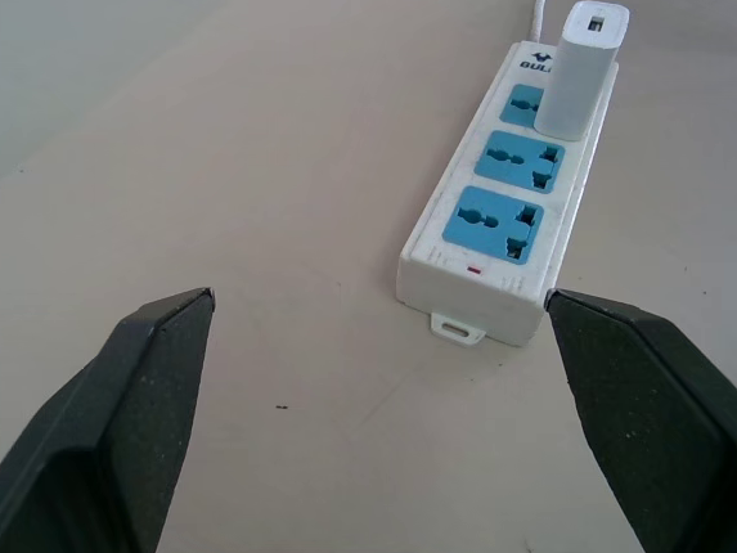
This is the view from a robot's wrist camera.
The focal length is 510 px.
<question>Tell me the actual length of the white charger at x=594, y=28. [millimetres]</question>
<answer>~58 millimeters</answer>
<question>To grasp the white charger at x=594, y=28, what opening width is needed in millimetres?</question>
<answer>~22 millimeters</answer>
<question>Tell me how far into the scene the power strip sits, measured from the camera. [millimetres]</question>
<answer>~194 millimeters</answer>
